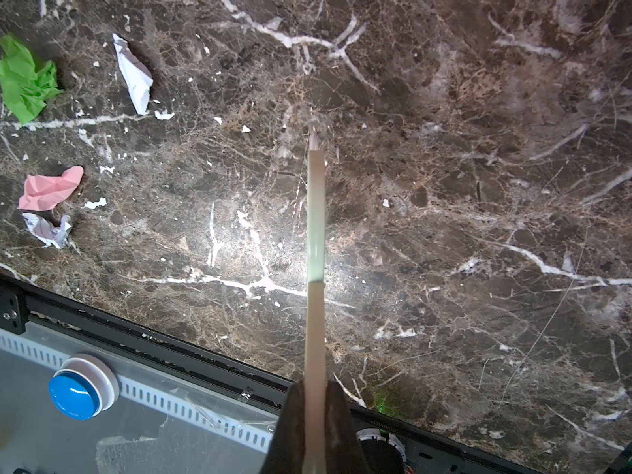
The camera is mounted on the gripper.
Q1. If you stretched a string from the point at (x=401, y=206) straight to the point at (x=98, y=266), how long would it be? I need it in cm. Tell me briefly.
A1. The straight-line distance between the point at (x=401, y=206) and the point at (x=98, y=266) is 36.6 cm.

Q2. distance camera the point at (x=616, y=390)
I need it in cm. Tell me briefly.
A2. The z-distance from the camera to the point at (x=616, y=390) is 26.5 cm.

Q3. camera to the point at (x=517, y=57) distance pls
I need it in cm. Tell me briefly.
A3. From the viewpoint of this photo, the point at (x=517, y=57) is 21.1 cm away.

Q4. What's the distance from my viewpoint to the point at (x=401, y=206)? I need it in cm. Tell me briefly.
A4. The point at (x=401, y=206) appears at a camera distance of 25.2 cm.

